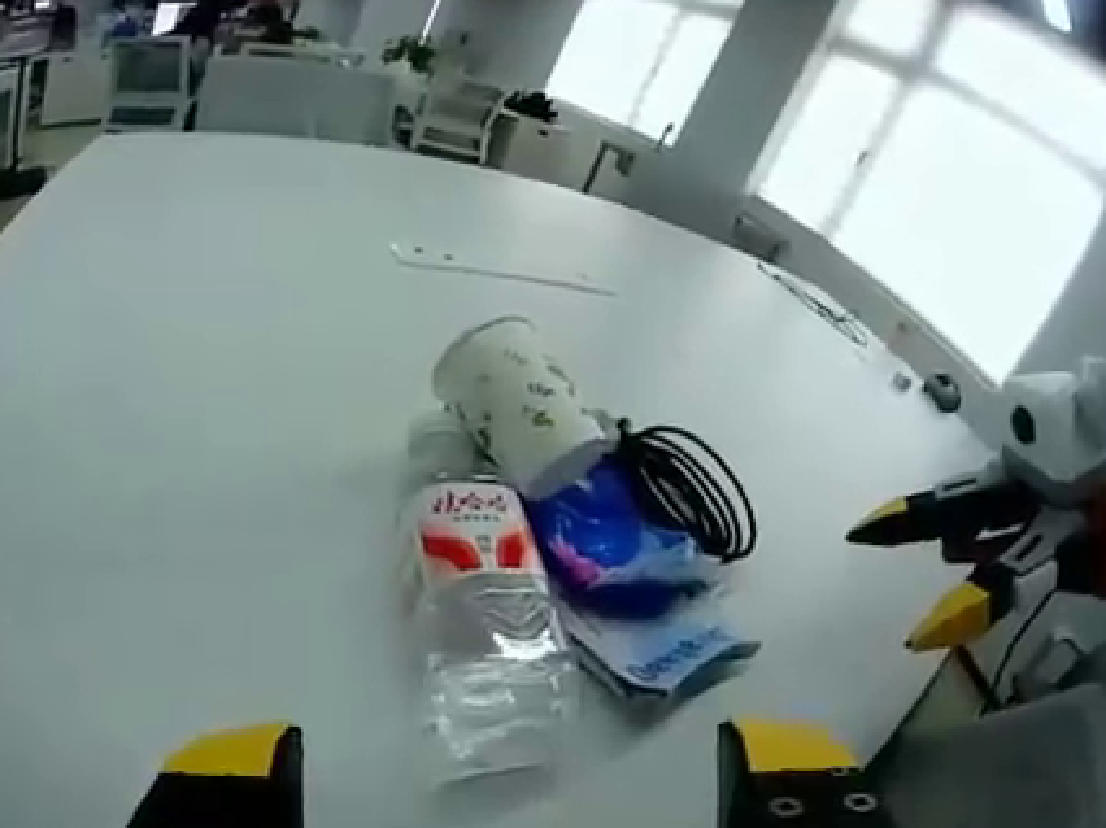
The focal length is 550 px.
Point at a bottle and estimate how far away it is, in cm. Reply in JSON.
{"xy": [499, 665], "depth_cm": 19.3}
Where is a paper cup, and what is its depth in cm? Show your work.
Position in the image: (499, 380)
Edge pixels: (480, 439), (562, 371)
Apparent size = √((562 − 480)² + (439 − 371)²) = 107 px
True size ≈ 5.3 cm
Depth = focal length × true size / apparent size = 550 × 5.3 / 107 = 27.2 cm
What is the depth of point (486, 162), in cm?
294.8
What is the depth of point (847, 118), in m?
1.901
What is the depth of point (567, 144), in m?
2.959
